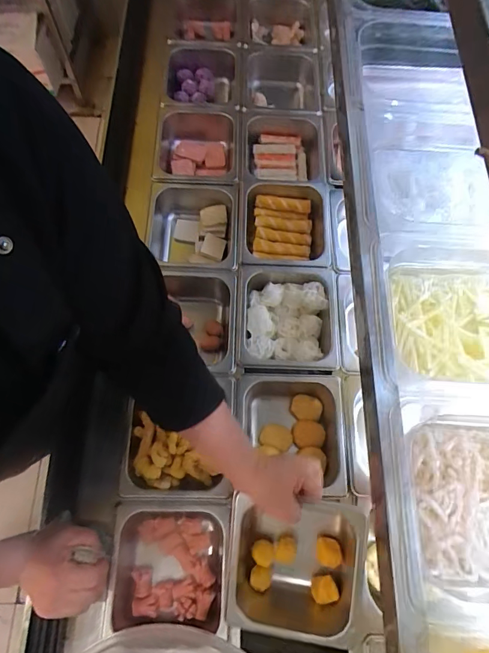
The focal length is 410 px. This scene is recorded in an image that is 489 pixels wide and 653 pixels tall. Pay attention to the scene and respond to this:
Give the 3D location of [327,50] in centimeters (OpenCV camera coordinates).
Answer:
(17.9, -59.6, 88.7)

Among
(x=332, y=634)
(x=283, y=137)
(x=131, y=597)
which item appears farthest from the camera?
(x=283, y=137)

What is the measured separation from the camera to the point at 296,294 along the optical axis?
2.260ft

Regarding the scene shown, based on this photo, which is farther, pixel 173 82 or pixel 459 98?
pixel 173 82

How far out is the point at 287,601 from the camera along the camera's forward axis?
527 mm

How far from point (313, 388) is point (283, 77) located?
2.401 feet

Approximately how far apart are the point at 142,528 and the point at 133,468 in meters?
0.087

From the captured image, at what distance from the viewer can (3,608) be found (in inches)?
44.94

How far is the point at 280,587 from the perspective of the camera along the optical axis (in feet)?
1.767

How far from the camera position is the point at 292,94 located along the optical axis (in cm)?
91.9

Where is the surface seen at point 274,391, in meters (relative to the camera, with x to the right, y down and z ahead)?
(0.049, 0.105, 0.663)

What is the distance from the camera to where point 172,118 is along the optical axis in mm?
860

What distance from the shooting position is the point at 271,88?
92.3 centimetres

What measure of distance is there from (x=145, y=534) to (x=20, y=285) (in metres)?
0.471

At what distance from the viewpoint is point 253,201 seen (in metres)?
0.768

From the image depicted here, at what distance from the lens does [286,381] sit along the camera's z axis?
62.4 centimetres

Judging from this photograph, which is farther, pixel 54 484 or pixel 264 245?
pixel 264 245

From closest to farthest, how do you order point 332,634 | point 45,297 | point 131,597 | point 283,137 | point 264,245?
point 45,297 < point 332,634 < point 131,597 < point 264,245 < point 283,137

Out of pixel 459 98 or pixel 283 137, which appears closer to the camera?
pixel 459 98

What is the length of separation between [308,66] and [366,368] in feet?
2.592

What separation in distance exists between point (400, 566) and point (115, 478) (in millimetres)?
392

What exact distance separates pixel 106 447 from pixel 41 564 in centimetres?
15.5

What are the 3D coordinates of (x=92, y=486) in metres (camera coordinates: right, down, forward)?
(-0.212, 0.223, 0.570)
